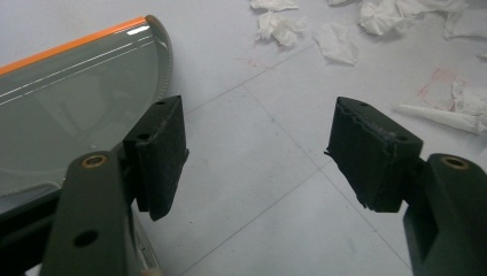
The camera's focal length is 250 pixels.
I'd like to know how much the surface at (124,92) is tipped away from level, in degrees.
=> 0
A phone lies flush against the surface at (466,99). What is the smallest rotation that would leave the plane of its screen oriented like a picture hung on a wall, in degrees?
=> 82
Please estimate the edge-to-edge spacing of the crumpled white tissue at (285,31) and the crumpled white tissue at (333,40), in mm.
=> 13
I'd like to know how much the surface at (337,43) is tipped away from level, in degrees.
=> 1
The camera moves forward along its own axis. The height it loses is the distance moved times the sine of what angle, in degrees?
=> 62
